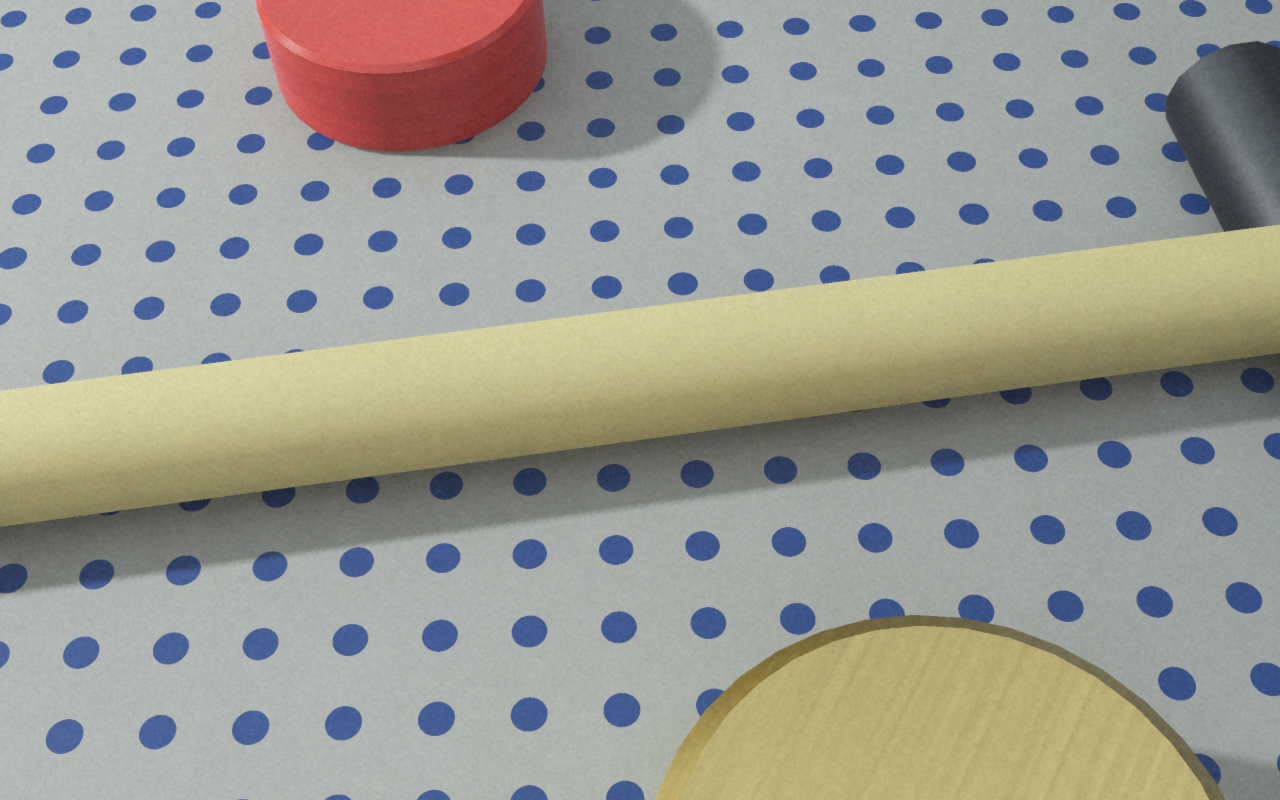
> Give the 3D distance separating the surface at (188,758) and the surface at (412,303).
around 103 millimetres
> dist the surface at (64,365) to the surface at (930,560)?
around 175 millimetres
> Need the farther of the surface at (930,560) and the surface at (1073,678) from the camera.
the surface at (930,560)
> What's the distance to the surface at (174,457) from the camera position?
around 268 millimetres
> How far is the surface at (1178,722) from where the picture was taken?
around 256 millimetres
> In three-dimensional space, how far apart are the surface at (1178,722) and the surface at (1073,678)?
around 45 millimetres
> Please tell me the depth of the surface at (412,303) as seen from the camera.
around 314 millimetres
